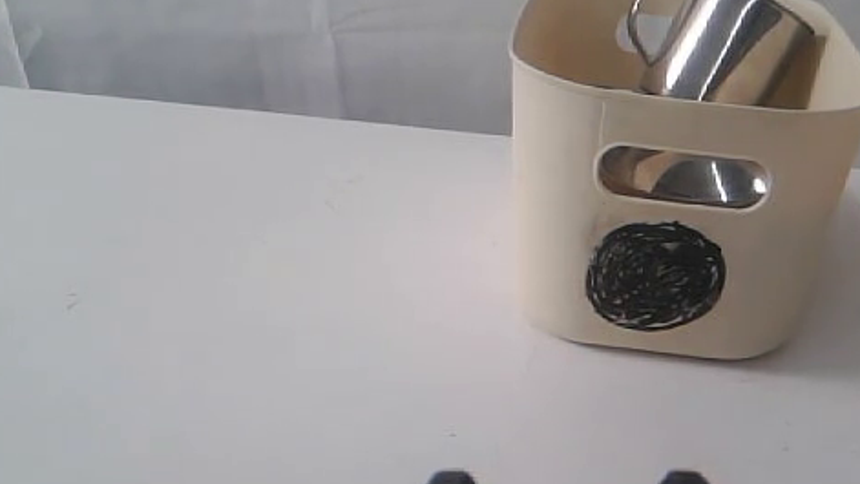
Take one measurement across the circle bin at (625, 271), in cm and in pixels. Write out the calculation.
Actual span: about 15.7 cm
Edge pixels: (514, 147), (844, 186)
Span in pixels = sqrt((844 - 514)^2 + (186 - 147)^2) = 332 px
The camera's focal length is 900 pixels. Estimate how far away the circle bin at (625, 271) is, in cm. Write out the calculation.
Distance from the camera = focal length * actual span / span in pixels = 900 * 15.7 / 332 = 42.6 cm
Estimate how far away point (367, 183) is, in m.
0.630
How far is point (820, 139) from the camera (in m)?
0.395
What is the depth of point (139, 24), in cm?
74.6
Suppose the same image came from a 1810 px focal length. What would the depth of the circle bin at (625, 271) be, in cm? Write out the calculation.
Distance from the camera = focal length * actual span / span in pixels = 1810 * 15.7 / 332 = 85.6 cm
